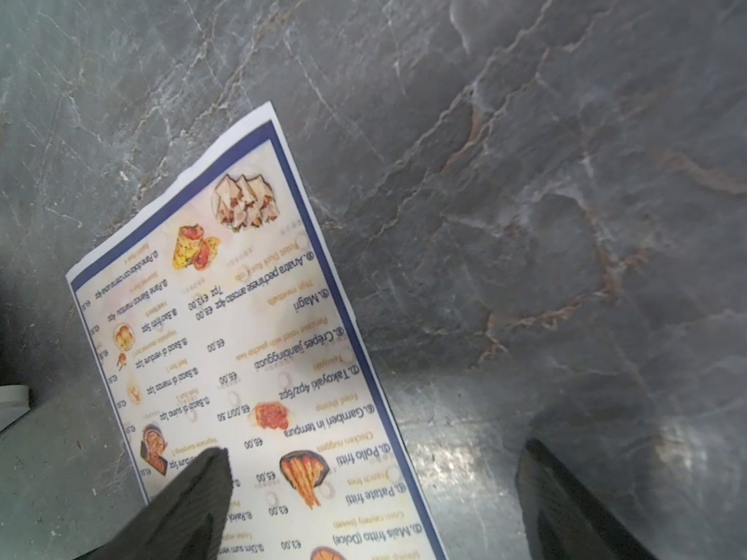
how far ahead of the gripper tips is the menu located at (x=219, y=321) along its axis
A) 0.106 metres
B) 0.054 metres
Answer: B) 0.054 metres
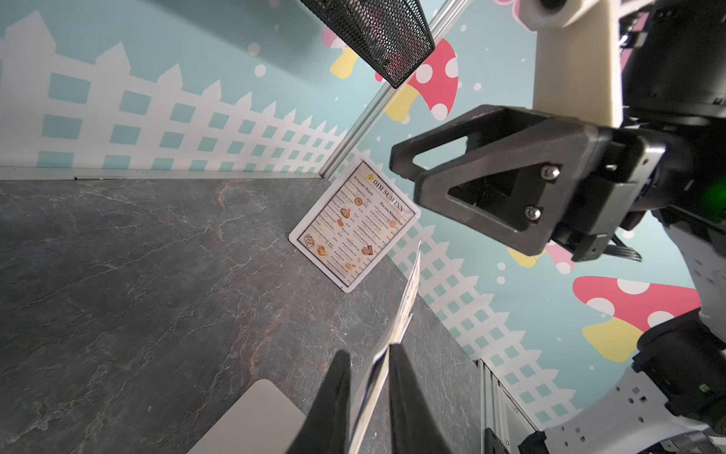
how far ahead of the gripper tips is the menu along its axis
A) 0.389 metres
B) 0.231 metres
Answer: A) 0.389 metres
